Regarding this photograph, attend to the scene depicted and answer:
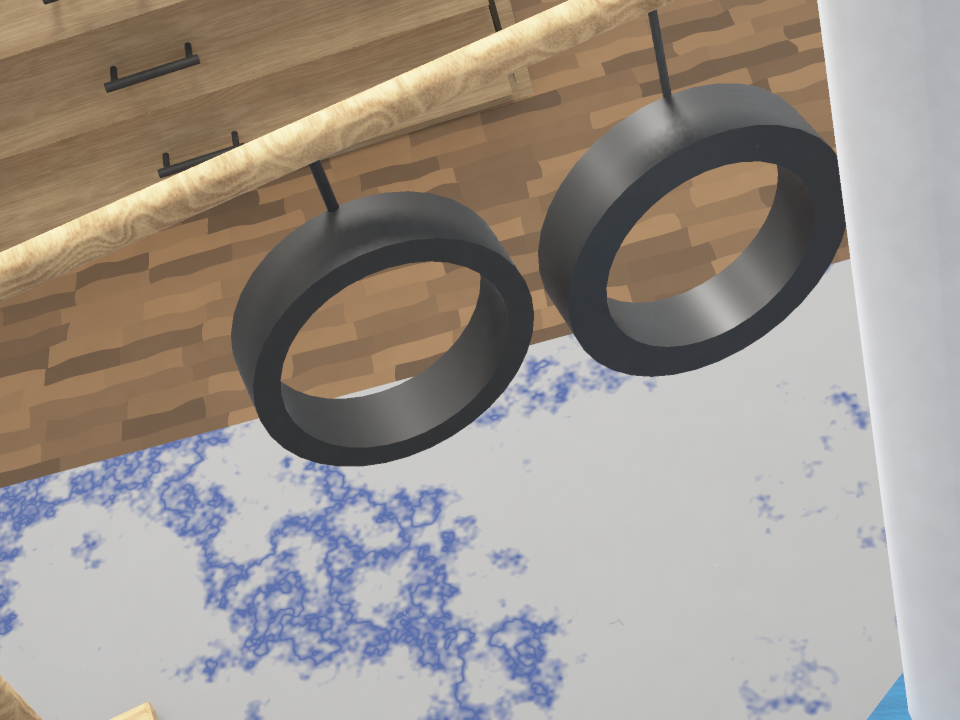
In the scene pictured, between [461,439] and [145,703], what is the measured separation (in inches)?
7.99

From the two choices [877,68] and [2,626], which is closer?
[877,68]

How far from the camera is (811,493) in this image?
73.6 cm

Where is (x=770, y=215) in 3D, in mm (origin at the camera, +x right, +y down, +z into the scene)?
(101, -50, 544)

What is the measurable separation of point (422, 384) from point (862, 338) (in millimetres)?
227

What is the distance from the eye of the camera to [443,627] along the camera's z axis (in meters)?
0.73

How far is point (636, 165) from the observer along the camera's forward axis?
477 mm

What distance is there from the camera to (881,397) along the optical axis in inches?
12.76

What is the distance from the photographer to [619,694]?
693 millimetres

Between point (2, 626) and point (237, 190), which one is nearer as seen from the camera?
point (237, 190)

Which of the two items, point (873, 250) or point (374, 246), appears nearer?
point (873, 250)

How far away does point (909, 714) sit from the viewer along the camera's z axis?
0.44 m

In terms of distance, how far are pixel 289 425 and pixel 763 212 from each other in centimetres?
128.4

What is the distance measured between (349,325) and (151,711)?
1.03 m

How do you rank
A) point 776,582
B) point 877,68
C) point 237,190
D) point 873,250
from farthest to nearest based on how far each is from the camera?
point 776,582 → point 237,190 → point 873,250 → point 877,68

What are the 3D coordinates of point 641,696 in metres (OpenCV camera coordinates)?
(0.071, 0.148, 0.690)

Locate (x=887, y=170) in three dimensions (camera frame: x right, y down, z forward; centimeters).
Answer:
(6.9, -3.2, 26.4)

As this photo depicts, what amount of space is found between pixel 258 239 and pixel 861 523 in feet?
4.07

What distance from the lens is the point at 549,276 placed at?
510 millimetres

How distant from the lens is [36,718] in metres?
0.58

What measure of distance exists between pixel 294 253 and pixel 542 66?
60.02 inches

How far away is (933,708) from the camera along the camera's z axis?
40.2 cm

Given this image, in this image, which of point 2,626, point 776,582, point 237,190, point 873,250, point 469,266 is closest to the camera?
point 873,250
